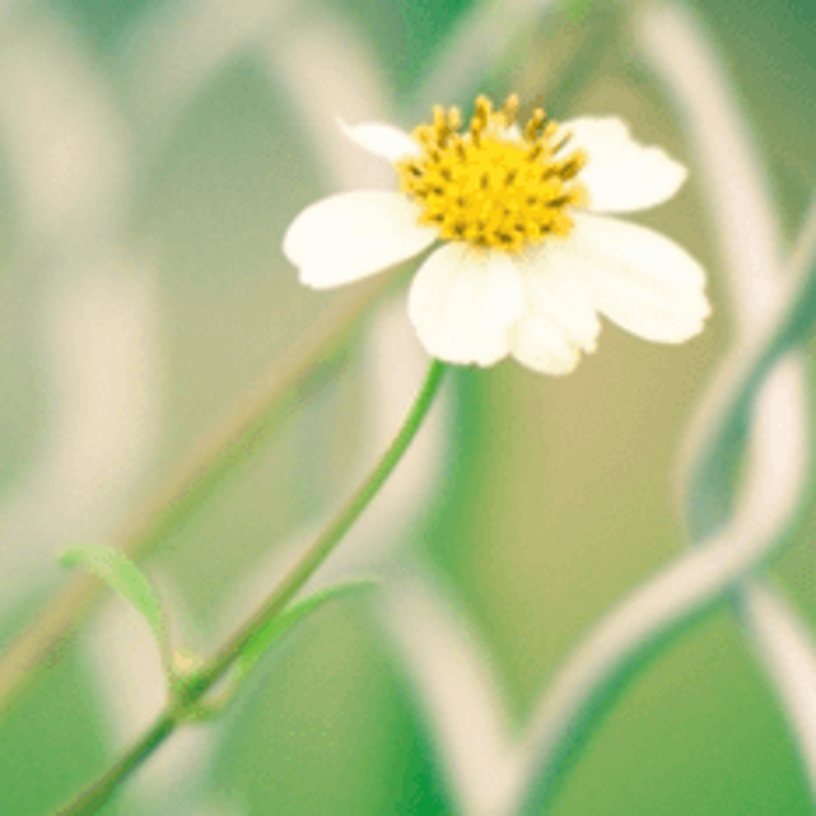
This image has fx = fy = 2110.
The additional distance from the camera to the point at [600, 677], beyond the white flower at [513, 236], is 2.5 cm.
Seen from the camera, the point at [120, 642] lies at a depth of 24.0 cm.
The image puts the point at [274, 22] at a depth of 23.6 cm.
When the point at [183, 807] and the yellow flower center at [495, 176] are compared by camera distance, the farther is the point at [183, 807].
